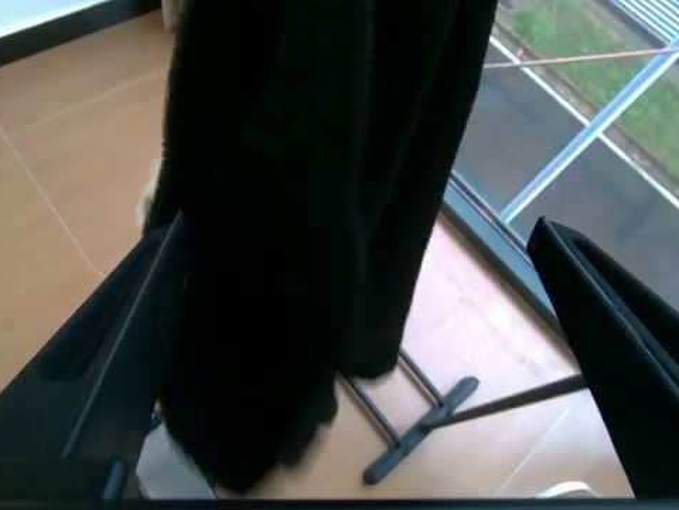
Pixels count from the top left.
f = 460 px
[request] between the point at 60,26 and the point at 71,206 which is further from camera
[reply] the point at 60,26
[request] please estimate depth for the point at 133,199
Use feet.
[reply] 4 feet
[request] depth of the point at 369,429
Use feet.
[reply] 4 feet
[request] Guess how far the point at 497,199 is from the lens. Use feet.
[reply] 4 feet
[request] Between the point at 348,483 and the point at 497,199, how far is it (feet)?
[reply] 3 feet
[request] Find the distance between the point at 348,483 and the camera. Use feet.
[reply] 4 feet
[request] What's the distance from my viewpoint to the point at 425,357 (feet)?
[reply] 4 feet
[request] need distance the point at 425,357 to the point at 133,199
Use feet.
[reply] 3 feet
